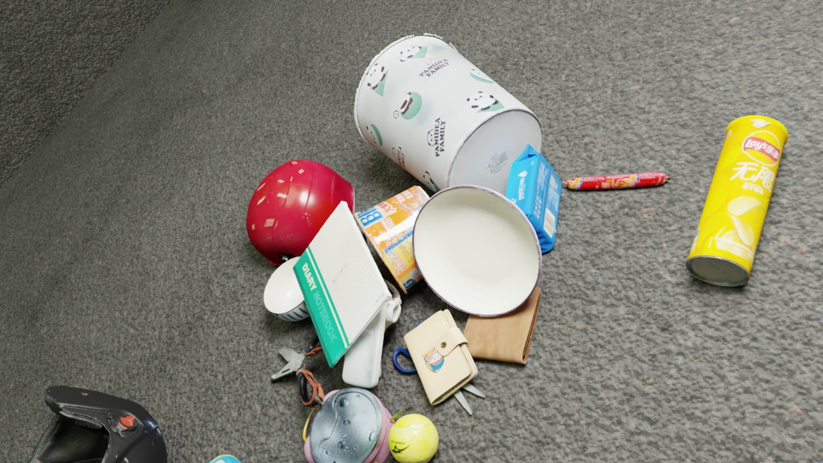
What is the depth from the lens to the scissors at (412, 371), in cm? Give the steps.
Opposite edges: (399, 346), (484, 398)
Physical size across the view ≈ 14.3 cm
Apparent size = sqrt((484 - 399)^2 + (398 - 346)^2) = 100 px
Focal length ≈ 590 px
Distance = focal length * physical size / apparent size = 590 * 14.3 / 100 = 84.4 cm
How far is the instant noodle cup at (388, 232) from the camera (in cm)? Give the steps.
Opposite edges: (365, 210), (406, 293)
Physical size across the view ≈ 14.7 cm
Apparent size = sqrt((406 - 365)^2 + (293 - 210)^2) = 93 px
Distance = focal length * physical size / apparent size = 590 * 14.7 / 93 = 93.3 cm
